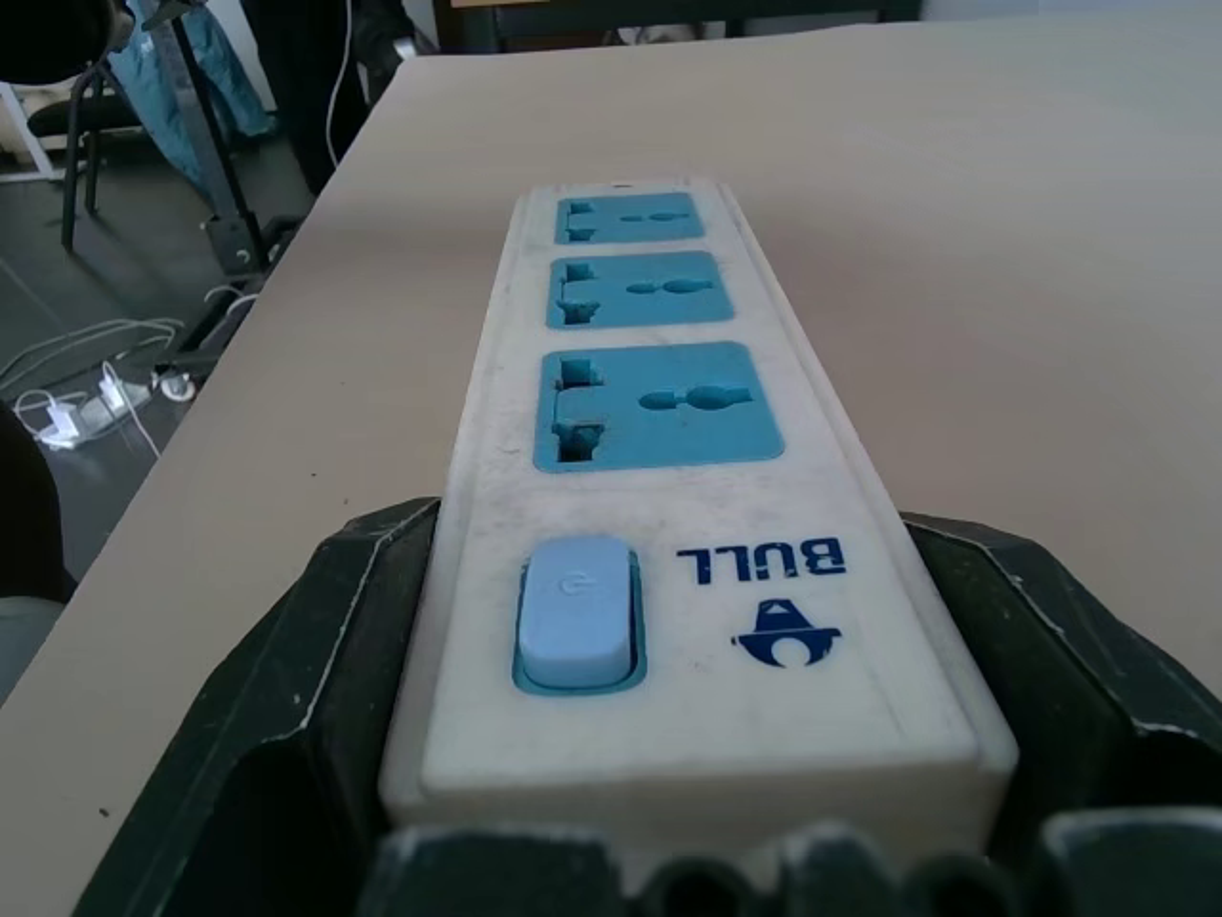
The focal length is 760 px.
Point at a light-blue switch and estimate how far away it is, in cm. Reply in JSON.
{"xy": [575, 621], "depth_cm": 7.1}
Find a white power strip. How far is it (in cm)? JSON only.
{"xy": [791, 686], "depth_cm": 6.7}
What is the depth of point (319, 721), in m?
0.06
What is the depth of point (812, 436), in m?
0.10
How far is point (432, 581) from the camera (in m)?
0.08
